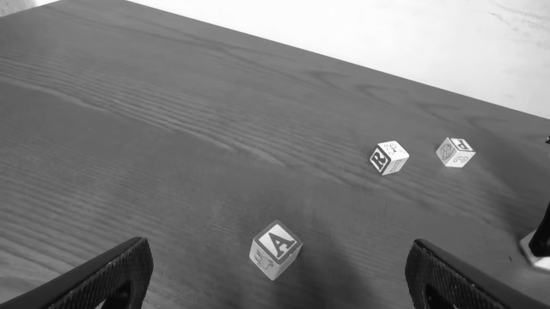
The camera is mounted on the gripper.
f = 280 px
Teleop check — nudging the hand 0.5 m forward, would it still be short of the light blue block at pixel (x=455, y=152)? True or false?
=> False
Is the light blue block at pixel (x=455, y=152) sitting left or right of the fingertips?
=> Right
